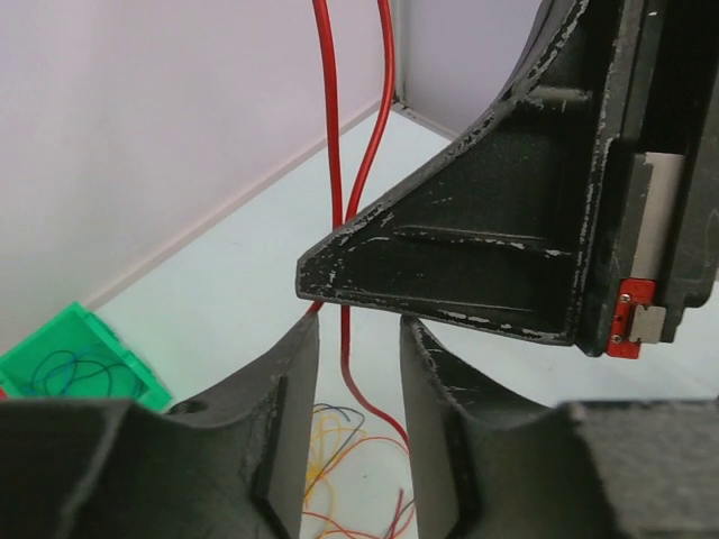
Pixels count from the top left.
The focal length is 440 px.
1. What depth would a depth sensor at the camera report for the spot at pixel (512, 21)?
~66.4 cm
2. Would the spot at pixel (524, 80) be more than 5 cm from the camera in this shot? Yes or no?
yes
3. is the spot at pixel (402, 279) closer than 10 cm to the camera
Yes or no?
no
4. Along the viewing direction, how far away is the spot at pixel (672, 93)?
~10.1 cm
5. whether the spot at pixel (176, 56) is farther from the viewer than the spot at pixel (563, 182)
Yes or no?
yes
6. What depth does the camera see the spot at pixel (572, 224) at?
~11.5 cm
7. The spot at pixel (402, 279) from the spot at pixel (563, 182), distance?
~5.1 cm
